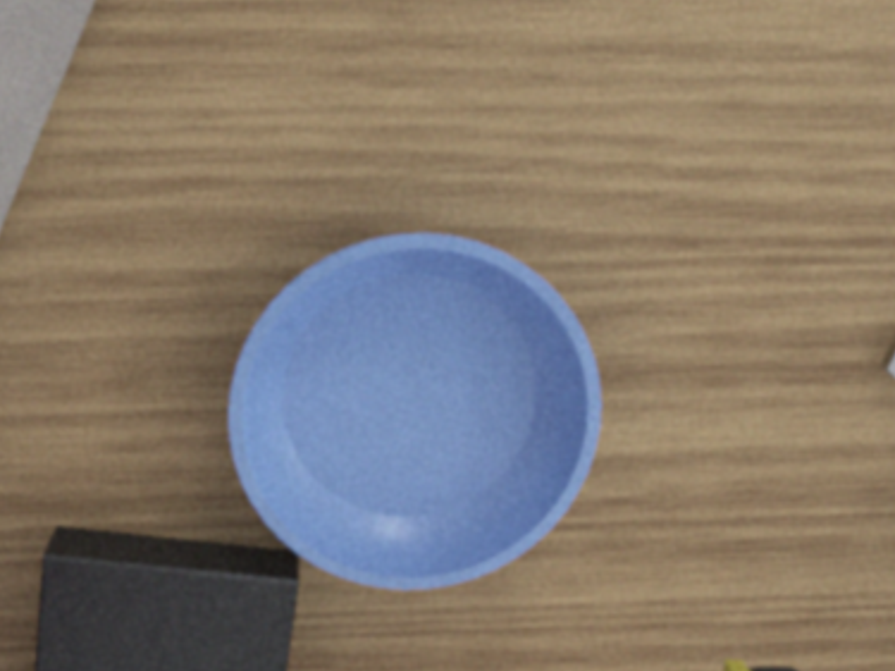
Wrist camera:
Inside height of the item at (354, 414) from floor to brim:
0.010 m
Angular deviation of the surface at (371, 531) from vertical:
44 degrees
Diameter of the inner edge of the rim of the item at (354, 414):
0.052 m
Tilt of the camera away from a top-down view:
16 degrees
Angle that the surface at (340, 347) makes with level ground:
0 degrees
